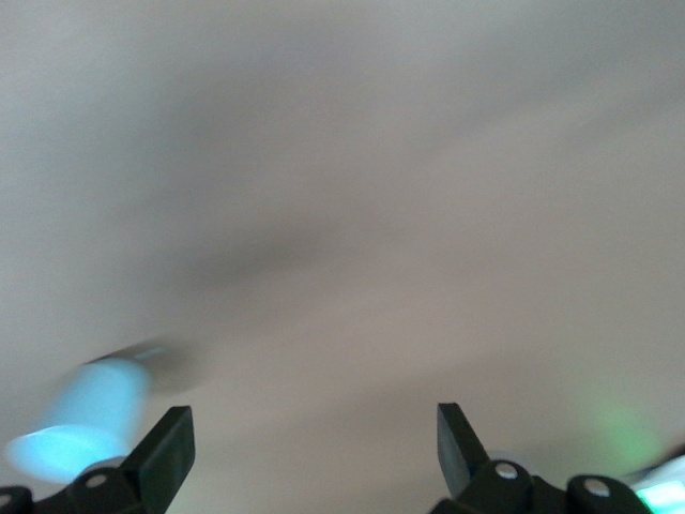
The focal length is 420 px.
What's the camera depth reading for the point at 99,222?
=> approx. 315 millimeters
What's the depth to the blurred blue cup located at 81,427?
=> approx. 305 millimeters
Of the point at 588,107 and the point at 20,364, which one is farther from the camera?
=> the point at 20,364
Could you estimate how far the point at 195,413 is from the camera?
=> approx. 446 millimeters
